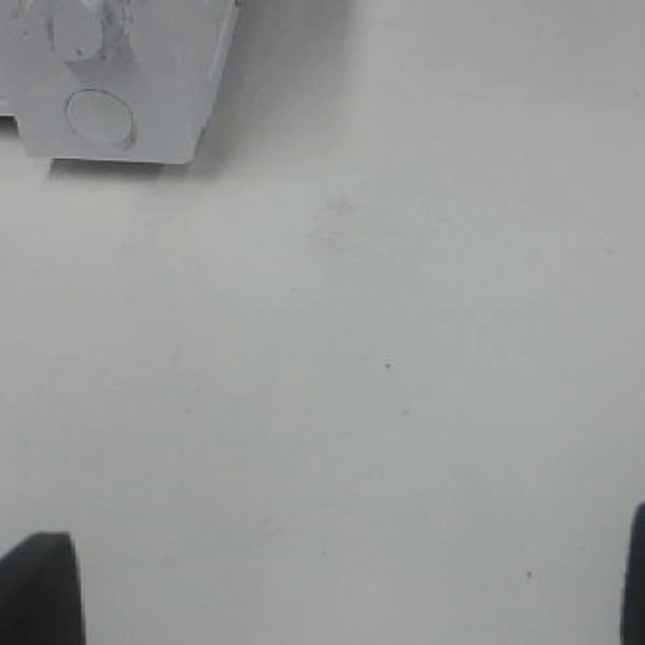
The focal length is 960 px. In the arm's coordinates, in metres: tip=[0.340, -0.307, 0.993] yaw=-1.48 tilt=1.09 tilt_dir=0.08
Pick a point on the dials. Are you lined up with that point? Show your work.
Dials: pixel (70, 14)
Going straight down, the gripper lands: below the picture
Error right in the picture ≈ -0.113 m
Error up in the picture ≈ 0.341 m
Picture right, in the arm's axes = (cos(yaw), sin(yaw)) = (cos(-1.48), sin(-1.48)) = (0.091, -0.996)
Picture up, in the arm's axes = (-sin(yaw), cos(yaw)) = (0.996, 0.091)
Move = error right * picture right + error up * picture up = -0.113 * (0.091, -0.996) + 0.341 * (0.996, 0.091) = (0.329, 0.144) m
New position = tip + move = (0.340, -0.307) + (0.329, 0.144) = (0.669, -0.163) m
Distance to move = sqrt(0.329^2 + 0.144^2) = 0.359 m
Lined up (within 0.02 m)? 0.359 >= 0.02, so no
